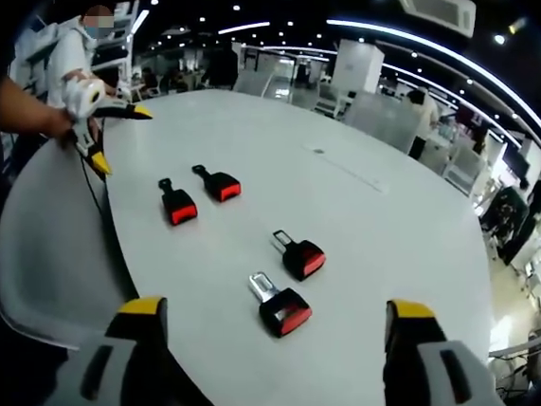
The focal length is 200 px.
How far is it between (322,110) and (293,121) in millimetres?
2554

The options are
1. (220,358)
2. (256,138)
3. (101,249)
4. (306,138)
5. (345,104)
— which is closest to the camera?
(220,358)

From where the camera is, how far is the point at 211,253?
275 mm

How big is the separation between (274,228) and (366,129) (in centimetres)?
99.2

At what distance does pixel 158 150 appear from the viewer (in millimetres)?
515

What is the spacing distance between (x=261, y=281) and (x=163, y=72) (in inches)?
235.10

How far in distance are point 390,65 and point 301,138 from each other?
6.290m

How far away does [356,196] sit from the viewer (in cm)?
45.0

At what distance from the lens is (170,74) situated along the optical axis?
13.362 ft

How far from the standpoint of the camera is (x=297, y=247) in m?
0.276

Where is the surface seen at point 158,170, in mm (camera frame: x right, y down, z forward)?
(-272, -83, 431)

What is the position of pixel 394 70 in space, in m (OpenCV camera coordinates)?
(3.685, -4.011, 4.143)

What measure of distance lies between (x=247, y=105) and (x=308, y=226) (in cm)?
97.3

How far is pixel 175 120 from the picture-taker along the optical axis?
0.753 metres

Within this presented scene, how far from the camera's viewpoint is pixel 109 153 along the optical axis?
0.492 metres

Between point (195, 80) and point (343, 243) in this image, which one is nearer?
point (343, 243)

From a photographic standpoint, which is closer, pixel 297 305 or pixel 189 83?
pixel 297 305

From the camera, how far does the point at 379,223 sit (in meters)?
0.383

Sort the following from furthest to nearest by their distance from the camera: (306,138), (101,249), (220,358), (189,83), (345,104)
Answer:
(189,83) → (345,104) → (306,138) → (101,249) → (220,358)

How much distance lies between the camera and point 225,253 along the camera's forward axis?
0.916 ft

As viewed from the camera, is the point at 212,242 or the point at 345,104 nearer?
the point at 212,242

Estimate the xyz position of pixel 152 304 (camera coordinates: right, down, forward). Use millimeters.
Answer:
(-65, 55, 85)

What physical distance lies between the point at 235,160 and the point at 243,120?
39.0cm
